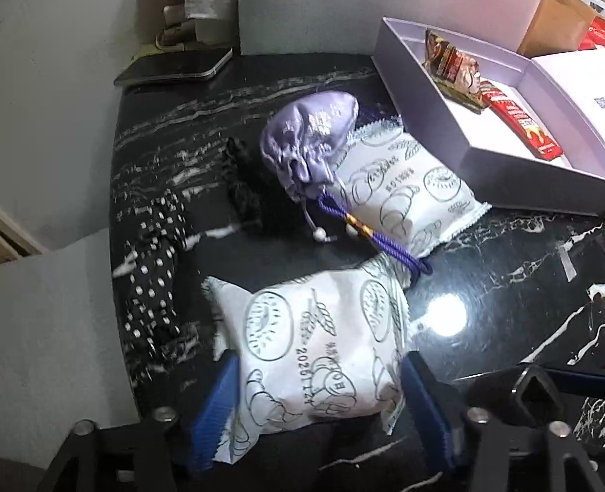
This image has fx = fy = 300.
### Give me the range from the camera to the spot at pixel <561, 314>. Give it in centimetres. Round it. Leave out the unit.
18

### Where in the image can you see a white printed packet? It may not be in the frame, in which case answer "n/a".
<322, 348>

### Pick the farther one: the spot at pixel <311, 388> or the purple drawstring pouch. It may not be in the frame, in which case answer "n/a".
purple drawstring pouch

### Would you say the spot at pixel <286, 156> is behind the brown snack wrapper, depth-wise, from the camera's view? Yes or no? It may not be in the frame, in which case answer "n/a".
no

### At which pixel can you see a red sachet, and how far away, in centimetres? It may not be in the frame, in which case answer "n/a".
<520, 123>, 27 centimetres

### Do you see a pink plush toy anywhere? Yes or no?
no

